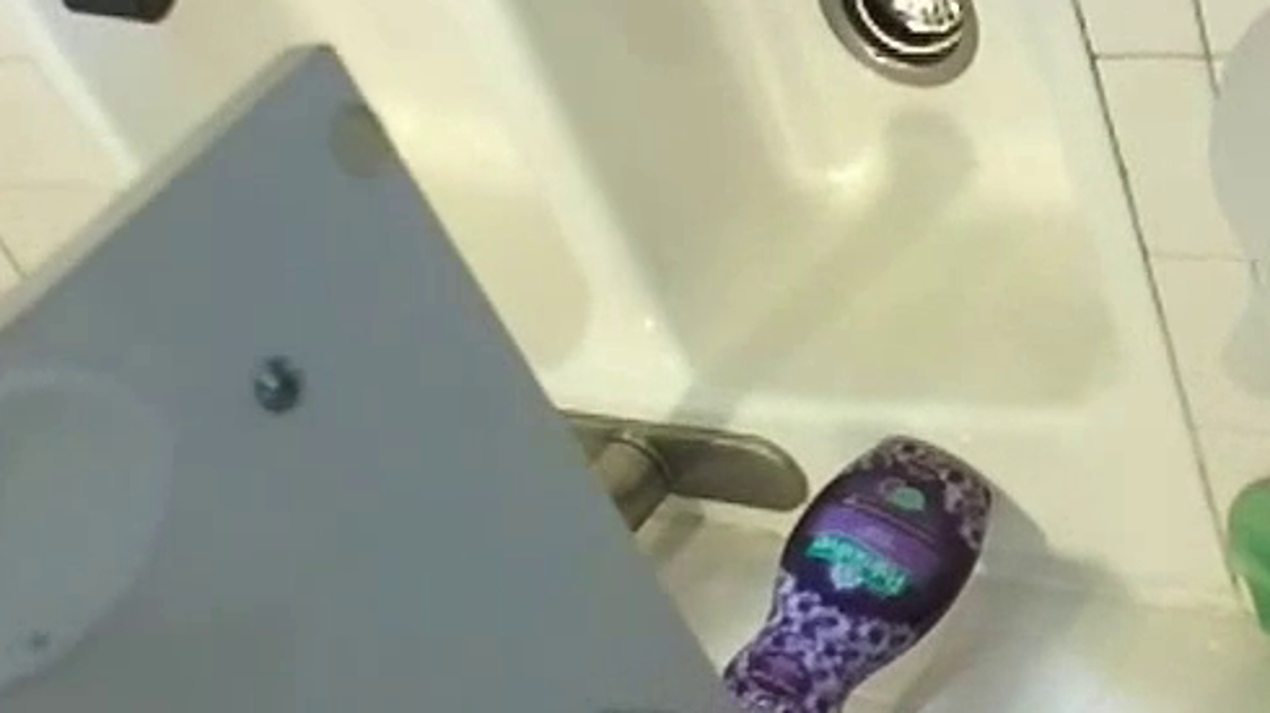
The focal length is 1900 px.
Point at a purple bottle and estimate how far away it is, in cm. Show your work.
Location: (887, 543)
Edge pixels: (791, 537), (914, 645)
Apparent size = sqrt((914 - 791)^2 + (645 - 537)^2) = 164 px
Actual size: about 9.3 cm
Depth = focal length * actual size / apparent size = 1900 * 9.3 / 164 = 107.7 cm
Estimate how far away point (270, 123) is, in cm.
30.4
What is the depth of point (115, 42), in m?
1.394
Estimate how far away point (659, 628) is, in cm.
39.0
